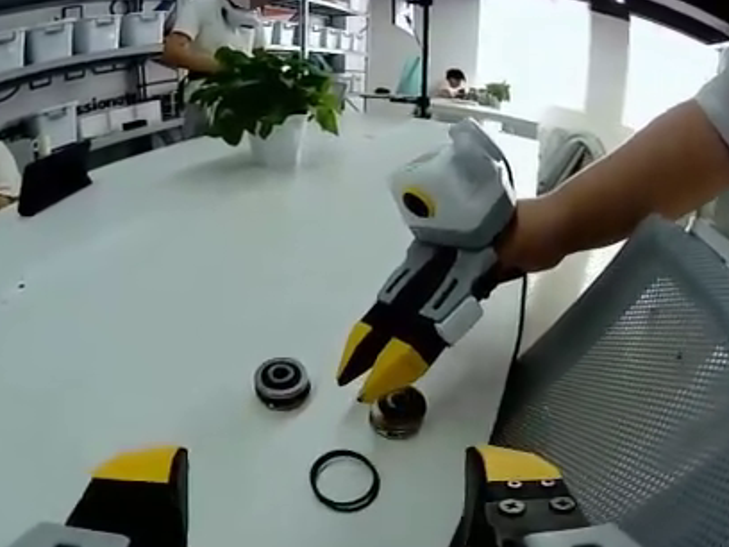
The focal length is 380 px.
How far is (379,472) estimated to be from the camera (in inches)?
9.10

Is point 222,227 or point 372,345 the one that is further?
point 222,227

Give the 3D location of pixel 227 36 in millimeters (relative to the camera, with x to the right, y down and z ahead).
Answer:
(-530, -952, 1222)

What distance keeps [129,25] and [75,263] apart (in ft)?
7.096

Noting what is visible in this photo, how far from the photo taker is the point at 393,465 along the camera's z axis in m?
0.237

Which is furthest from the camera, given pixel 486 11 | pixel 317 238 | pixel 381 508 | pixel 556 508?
pixel 486 11

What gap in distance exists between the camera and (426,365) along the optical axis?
0.802ft

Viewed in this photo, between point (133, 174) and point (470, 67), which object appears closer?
point (133, 174)

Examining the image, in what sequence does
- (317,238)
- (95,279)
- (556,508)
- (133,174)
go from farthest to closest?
(133,174) > (317,238) > (95,279) > (556,508)

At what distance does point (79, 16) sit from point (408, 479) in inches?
126.95

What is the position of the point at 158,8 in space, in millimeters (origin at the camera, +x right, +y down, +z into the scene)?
(-1623, -2168, 2148)

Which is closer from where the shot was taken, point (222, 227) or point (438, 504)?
point (438, 504)

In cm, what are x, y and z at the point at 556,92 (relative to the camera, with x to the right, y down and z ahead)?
(273.3, -254.1, 437.9)

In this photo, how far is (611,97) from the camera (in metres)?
4.020

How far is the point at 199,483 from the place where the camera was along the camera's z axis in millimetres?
208

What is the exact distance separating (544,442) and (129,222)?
2.217 feet

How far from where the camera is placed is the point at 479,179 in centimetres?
23.6

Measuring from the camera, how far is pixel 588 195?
0.257m

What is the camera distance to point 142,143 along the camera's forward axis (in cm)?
233.0

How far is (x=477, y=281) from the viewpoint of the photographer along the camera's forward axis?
0.800ft

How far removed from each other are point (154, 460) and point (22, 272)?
1.879 feet

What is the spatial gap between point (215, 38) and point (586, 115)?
197.48 inches

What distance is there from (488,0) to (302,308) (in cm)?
588.6
